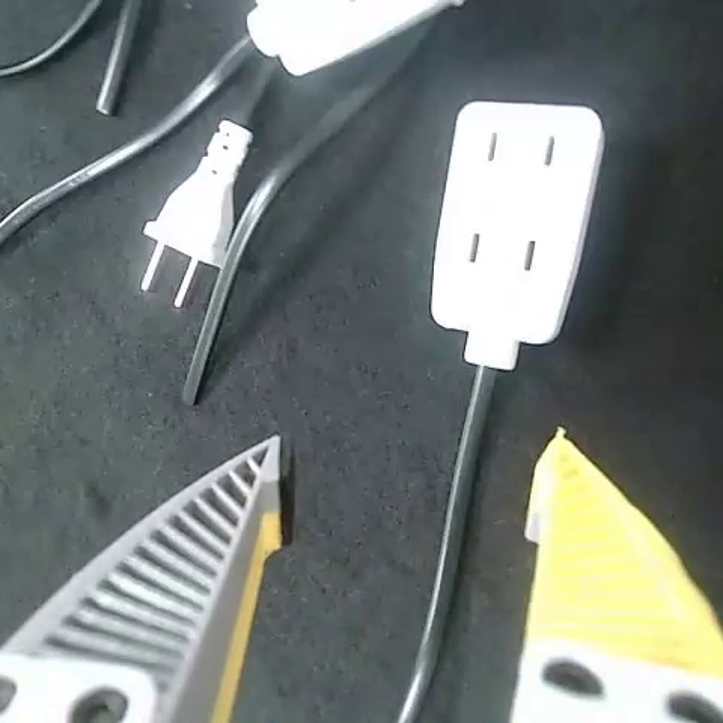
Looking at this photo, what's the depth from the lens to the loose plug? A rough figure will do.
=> 7 inches
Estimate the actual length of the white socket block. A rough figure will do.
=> 2 inches
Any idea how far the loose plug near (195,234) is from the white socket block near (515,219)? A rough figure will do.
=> 3 inches
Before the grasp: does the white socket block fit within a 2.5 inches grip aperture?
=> Yes
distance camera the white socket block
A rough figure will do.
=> 6 inches
